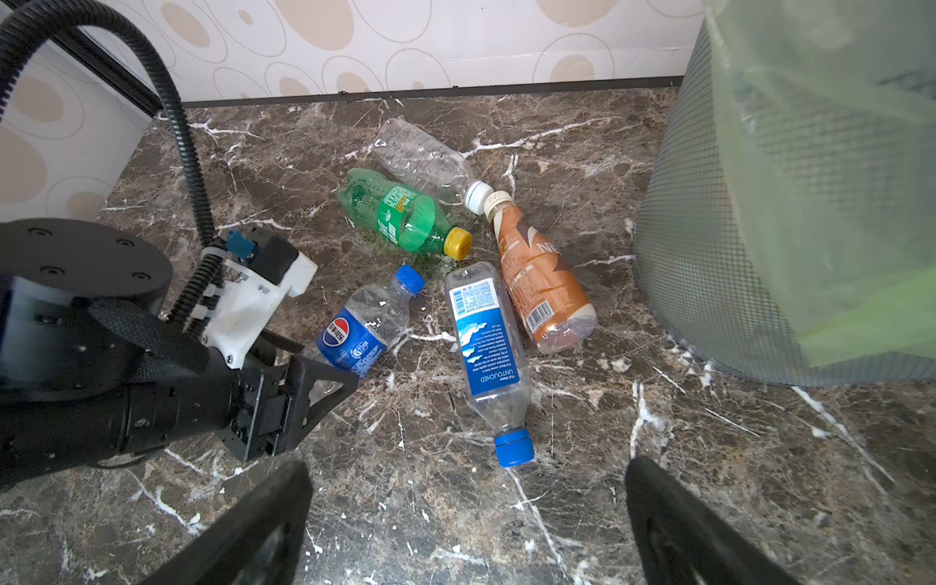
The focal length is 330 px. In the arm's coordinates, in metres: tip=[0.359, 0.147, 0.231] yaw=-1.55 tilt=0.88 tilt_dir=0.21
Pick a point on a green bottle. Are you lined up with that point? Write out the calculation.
Green bottle: pixel (381, 204)
Going straight down, the gripper lands at: (516, 450)
Gap right in the picture ≈ -0.122 m
Gap up in the picture ≈ 0.218 m
Picture right, in the arm's axes = (cos(yaw), sin(yaw)) = (cos(-1.55), sin(-1.55)) = (0.021, -1.000)
Picture up, in the arm's axes = (-sin(yaw), cos(yaw)) = (1.000, 0.021)
Move = gap right × picture right + gap up × picture up = -0.122 × (0.021, -1.000) + 0.218 × (1.000, 0.021) = (0.215, 0.127) m
New position = tip + move = (0.359, 0.147) + (0.215, 0.127) = (0.574, 0.274) m
Distance to move = √(0.215² + 0.127²) = 0.250 m
Lined up (within 0.02 m)? 0.250 ≥ 0.02, so no
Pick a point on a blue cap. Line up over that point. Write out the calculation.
Blue cap: pixel (515, 445)
Going straight down, the gripper lands at: (516, 450)
Gap right in the picture ≈ -0.001 m
Gap up in the picture ≈ 0.003 m
Picture right, in the arm's axes = (cos(yaw), sin(yaw)) = (cos(-1.55), sin(-1.55)) = (0.021, -1.000)
Picture up, in the arm's axes = (-sin(yaw), cos(yaw)) = (1.000, 0.021)
Move = gap right × picture right + gap up × picture up = -0.001 × (0.021, -1.000) + 0.003 × (1.000, 0.021) = (0.003, 0.001) m
New position = tip + move = (0.359, 0.147) + (0.003, 0.001) = (0.362, 0.148) m
Distance to move = √(0.003² + 0.001²) = 0.003 m
Lined up before moving (within 0.02 m)? 0.003 < 0.02, so yes
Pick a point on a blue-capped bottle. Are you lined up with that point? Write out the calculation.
Blue-capped bottle: pixel (495, 368)
Going straight down, the gripper lands at: (516, 450)
Gap right in the picture ≈ -0.012 m
Gap up in the picture ≈ 0.056 m
Picture right, in the arm's axes = (cos(yaw), sin(yaw)) = (cos(-1.55), sin(-1.55)) = (0.021, -1.000)
Picture up, in the arm's axes = (-sin(yaw), cos(yaw)) = (1.000, 0.021)
Move = gap right × picture right + gap up × picture up = -0.012 × (0.021, -1.000) + 0.056 × (1.000, 0.021) = (0.056, 0.013) m
New position = tip + move = (0.359, 0.147) + (0.056, 0.013) = (0.415, 0.160) m
Distance to move = √(0.056² + 0.013²) = 0.057 m
Lined up (within 0.02 m)? 0.057 ≥ 0.02, so no
